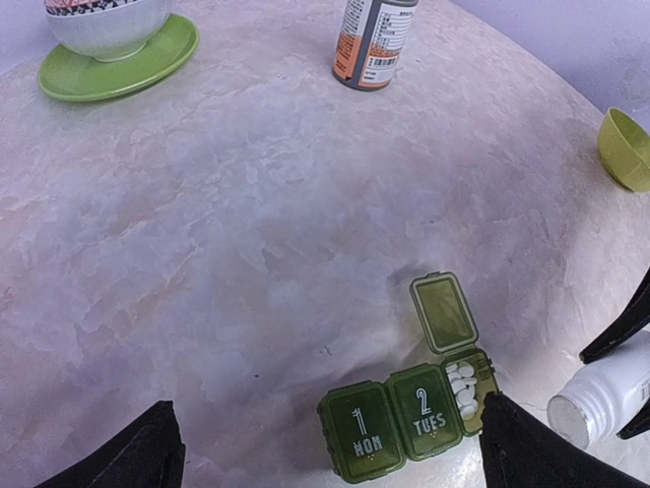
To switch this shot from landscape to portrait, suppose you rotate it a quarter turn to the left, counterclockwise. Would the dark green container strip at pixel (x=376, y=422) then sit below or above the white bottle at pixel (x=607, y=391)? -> Below.
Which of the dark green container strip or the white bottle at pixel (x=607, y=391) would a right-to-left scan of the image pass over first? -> The white bottle.
